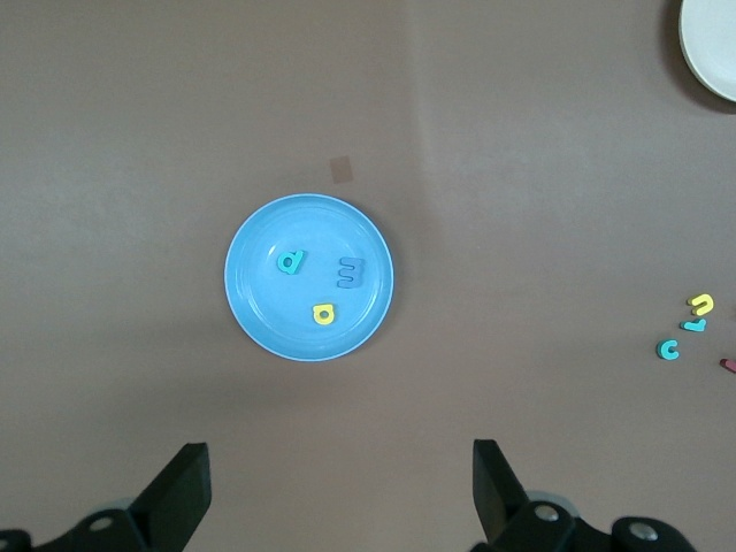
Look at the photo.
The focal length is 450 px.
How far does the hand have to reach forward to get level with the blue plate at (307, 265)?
The along-axis distance from the fingertips to the blue plate at (307, 265) works out to 0.382 m.

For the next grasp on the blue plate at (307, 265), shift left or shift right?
To bring the tool in line with the blue plate at (307, 265), nudge it left.

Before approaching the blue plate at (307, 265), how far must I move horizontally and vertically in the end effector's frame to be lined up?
To center the blue plate at (307, 265) on the tool axis, the gripper moves 0.068 m to the left and 0.048 m up.

